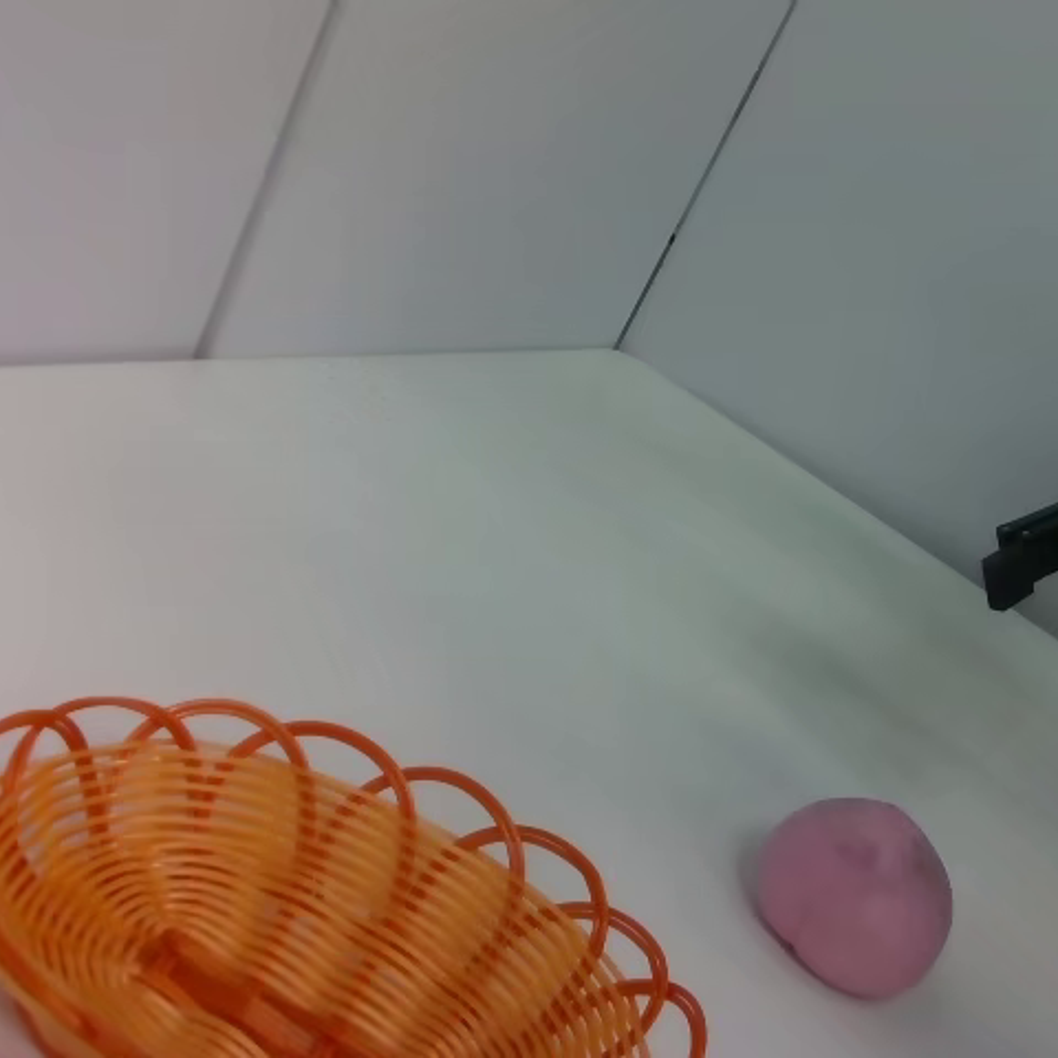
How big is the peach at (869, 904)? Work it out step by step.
Actual size ~ 6.3 cm
Endpoints: (785, 820), (931, 966)
Apparent size = sqrt((931 - 785)**2 + (966 - 820)**2) = 206 px
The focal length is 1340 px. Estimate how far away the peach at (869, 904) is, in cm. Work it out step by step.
Depth = focal length * actual size / apparent size = 1340 * 6.3 / 206 = 41.0 cm
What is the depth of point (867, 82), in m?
0.844
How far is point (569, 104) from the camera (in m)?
0.716
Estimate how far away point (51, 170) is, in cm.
48.0
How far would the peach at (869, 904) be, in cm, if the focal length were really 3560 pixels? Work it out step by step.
Depth = focal length * actual size / apparent size = 3560 * 6.3 / 206 = 108.9 cm
